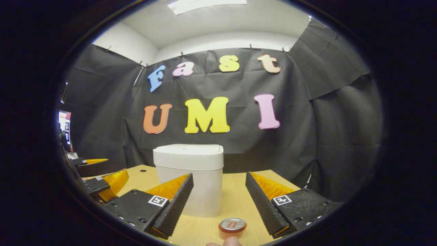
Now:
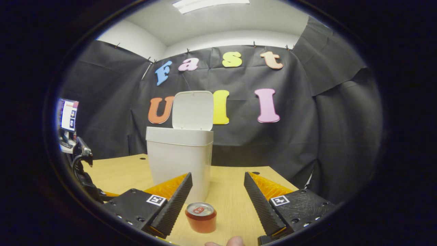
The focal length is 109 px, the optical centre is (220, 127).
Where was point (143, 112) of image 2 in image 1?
[137, 122]
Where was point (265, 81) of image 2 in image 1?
[263, 86]
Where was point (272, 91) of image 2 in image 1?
[271, 96]
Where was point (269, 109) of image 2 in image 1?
[270, 115]
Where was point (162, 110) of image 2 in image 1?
[158, 119]
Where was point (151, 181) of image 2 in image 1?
hidden
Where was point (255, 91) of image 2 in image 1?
[254, 97]
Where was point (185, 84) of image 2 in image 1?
[181, 91]
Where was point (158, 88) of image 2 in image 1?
[152, 95]
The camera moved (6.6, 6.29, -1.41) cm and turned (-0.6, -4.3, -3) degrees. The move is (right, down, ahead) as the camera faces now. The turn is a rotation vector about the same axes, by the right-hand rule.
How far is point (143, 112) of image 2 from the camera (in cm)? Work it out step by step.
In image 1: (137, 122)
Lens distortion: too large to triangulate
Estimated depth: about 96.9 cm
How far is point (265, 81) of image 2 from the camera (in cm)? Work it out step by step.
In image 1: (263, 86)
Lens distortion: too large to triangulate
Estimated depth: about 78.0 cm
